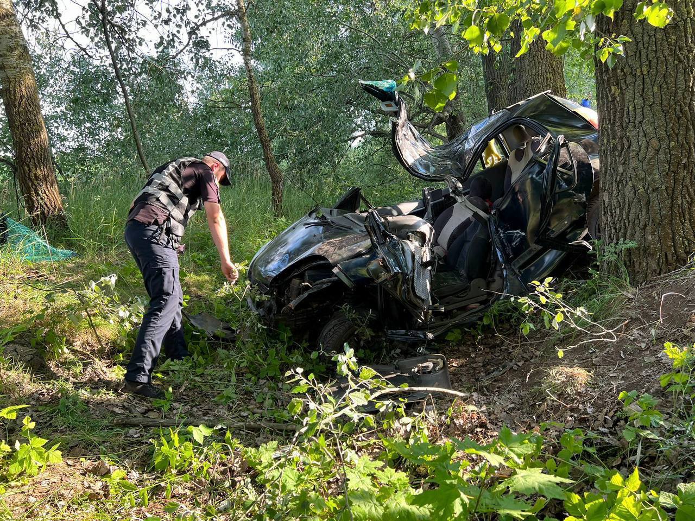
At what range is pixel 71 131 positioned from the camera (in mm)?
13297

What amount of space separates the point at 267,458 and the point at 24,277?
357 centimetres

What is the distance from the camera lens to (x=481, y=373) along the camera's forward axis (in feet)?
13.0

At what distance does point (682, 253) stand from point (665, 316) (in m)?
0.60

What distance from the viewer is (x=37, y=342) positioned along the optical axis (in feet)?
13.5

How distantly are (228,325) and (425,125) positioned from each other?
6479mm

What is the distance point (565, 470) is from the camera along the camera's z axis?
2141mm

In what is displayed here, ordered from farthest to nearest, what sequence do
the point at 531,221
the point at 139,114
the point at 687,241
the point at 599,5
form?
the point at 139,114, the point at 531,221, the point at 687,241, the point at 599,5

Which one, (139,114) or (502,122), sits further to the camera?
(139,114)

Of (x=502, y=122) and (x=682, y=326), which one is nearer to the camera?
(x=682, y=326)

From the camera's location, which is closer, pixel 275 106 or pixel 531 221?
pixel 531 221

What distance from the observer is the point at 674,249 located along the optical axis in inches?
139

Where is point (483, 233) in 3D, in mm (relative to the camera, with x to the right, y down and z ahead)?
(1205, -243, 4531)

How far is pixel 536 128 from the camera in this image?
14.4ft

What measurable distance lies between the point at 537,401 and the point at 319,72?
8035 millimetres

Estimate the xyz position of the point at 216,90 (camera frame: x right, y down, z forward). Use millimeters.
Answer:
(-2982, -3859, 11633)

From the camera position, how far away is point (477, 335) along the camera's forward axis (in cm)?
459

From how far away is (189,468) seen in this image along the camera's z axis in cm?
286

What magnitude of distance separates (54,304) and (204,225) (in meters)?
2.97

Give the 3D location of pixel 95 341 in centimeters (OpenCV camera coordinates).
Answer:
(-211, 68, 427)

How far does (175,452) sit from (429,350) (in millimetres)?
2284

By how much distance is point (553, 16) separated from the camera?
2.09 meters

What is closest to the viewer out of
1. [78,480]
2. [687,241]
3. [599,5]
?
[599,5]
